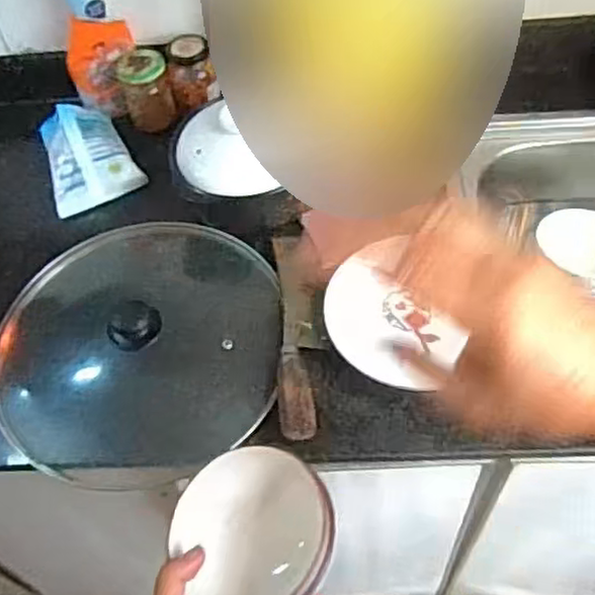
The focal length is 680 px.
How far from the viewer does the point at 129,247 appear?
2.805 feet

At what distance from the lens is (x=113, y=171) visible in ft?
2.94

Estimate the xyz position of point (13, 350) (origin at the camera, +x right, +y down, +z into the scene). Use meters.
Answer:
(-0.335, 0.063, 0.803)

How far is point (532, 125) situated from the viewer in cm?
91.3

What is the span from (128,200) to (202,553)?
0.58 meters

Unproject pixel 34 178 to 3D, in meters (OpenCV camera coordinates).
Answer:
(-0.389, -0.176, 1.008)

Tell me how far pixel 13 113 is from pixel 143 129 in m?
0.21

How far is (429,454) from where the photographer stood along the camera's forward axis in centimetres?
69.5

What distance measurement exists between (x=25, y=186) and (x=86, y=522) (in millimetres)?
692

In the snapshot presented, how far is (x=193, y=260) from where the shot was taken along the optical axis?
83.9 centimetres

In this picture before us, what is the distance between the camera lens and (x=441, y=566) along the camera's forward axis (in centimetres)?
106.0

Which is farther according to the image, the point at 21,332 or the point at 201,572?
the point at 21,332

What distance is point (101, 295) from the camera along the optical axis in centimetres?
84.9

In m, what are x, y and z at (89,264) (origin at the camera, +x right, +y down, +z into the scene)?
(-0.257, -0.041, 0.842)

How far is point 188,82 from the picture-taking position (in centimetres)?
96.4

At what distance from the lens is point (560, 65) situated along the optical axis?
0.97m

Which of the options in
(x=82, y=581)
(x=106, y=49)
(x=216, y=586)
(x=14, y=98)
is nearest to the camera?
(x=216, y=586)

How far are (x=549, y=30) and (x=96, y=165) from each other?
646 mm

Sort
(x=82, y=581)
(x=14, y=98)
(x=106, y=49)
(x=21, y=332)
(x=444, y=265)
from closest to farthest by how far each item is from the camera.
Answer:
(x=444, y=265)
(x=21, y=332)
(x=106, y=49)
(x=14, y=98)
(x=82, y=581)

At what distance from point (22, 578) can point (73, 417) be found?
2.317ft

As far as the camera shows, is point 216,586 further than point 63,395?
No

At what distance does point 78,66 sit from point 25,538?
86.6 centimetres

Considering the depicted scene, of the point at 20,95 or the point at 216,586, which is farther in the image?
the point at 20,95
